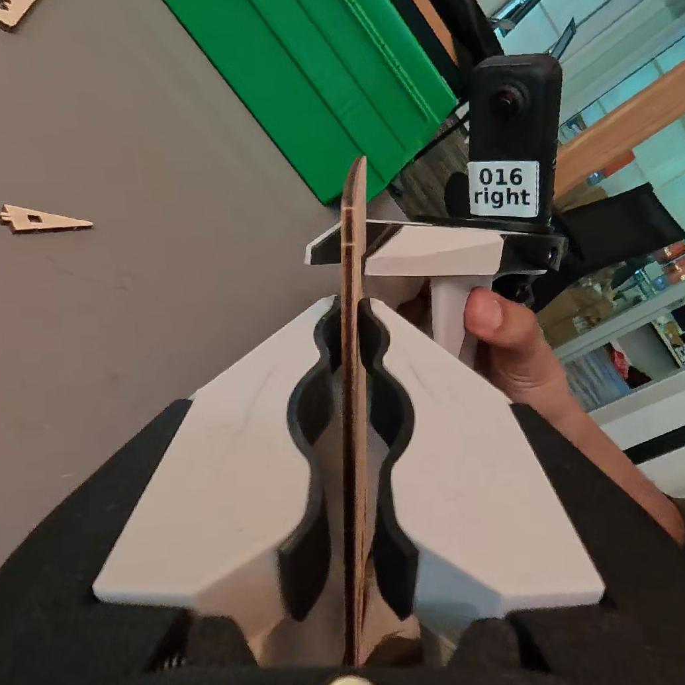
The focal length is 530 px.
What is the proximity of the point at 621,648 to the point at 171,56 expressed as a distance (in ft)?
1.26

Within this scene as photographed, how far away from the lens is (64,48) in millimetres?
266

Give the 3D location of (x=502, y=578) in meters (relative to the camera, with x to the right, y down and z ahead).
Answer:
(0.020, 0.029, 0.065)

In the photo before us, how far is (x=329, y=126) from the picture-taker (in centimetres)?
37.6

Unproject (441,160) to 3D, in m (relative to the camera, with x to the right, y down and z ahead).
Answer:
(0.811, -1.472, 4.284)

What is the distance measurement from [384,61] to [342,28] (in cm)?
3.4

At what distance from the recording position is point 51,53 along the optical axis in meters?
0.26

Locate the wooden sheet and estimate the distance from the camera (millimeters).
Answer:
(353, 208), 117 millimeters

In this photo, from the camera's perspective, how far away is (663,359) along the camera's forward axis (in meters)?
4.62

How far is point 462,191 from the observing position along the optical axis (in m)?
1.81

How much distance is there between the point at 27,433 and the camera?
0.530 ft

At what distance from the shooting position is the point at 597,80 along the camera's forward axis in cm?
478.5

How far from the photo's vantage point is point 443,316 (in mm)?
204
